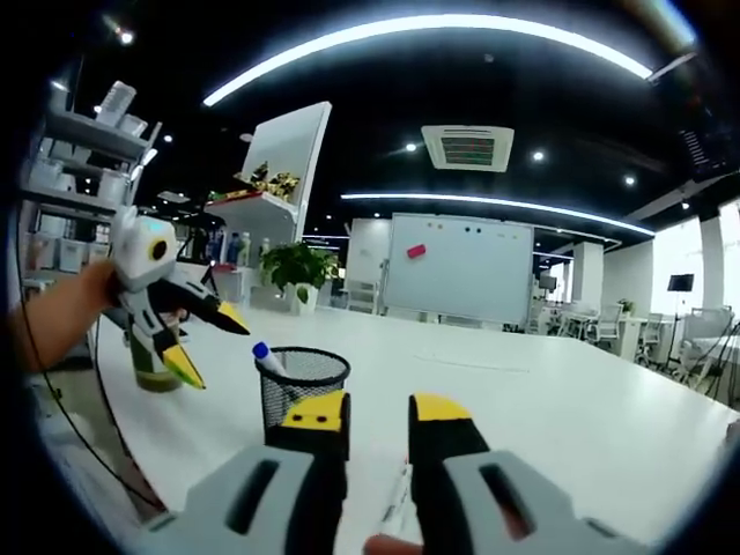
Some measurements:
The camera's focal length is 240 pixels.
What's the distance to the pen holder from the camera position? (Unit: millimeters) Answer: 162 mm.
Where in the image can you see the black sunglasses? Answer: No black sunglasses in view.
Point to a whiteboard. Answer: 460,268
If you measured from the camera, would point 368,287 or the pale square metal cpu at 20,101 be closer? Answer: Not in the image.
